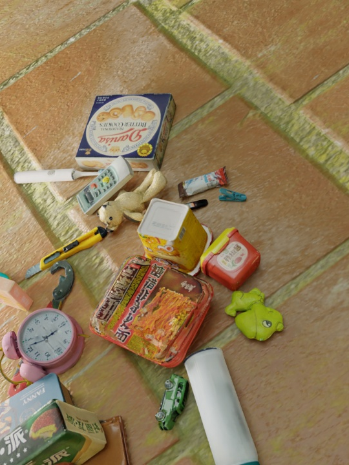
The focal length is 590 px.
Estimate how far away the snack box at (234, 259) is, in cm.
104.3
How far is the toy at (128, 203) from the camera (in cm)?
117.0
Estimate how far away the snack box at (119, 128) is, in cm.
127.8
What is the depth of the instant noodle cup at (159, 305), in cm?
102.7
